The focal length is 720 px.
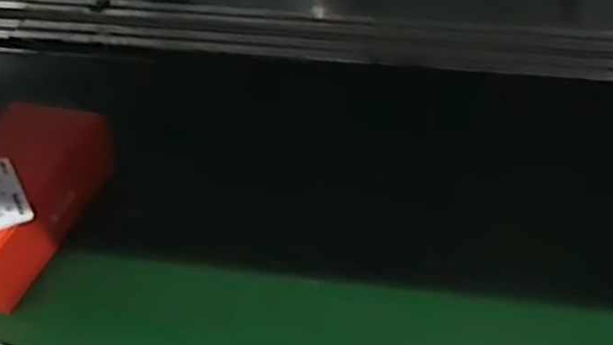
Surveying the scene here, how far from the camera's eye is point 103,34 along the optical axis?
2.711ft

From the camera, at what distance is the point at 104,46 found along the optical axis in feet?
2.706

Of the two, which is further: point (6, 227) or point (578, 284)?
point (578, 284)

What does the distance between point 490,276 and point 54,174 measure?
1.864 feet

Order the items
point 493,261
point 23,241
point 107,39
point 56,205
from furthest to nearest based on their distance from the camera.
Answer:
point 493,261, point 107,39, point 56,205, point 23,241

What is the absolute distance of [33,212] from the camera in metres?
0.536

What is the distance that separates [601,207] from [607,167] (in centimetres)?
4.9

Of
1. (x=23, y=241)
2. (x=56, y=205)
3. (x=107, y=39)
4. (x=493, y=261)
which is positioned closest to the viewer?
(x=23, y=241)

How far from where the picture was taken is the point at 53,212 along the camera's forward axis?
1.873 feet

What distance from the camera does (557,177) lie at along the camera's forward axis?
0.884m

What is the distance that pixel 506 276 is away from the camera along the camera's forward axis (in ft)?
2.950

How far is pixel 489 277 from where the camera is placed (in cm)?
90.9

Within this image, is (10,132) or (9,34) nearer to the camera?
(10,132)

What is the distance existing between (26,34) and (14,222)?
1.239 ft

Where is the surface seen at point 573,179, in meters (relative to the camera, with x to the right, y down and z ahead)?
(0.329, 0.008, 0.874)

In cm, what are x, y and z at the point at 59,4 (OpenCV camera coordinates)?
(-31.0, -21.1, 90.9)

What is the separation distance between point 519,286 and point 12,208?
61.4 centimetres

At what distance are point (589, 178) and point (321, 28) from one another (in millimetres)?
375

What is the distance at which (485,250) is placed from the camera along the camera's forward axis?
915mm

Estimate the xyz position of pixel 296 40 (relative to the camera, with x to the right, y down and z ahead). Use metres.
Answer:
(-0.012, -0.158, 0.858)

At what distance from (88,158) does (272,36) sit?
33.1 cm

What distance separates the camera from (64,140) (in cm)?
58.2

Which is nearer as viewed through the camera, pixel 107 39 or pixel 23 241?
pixel 23 241
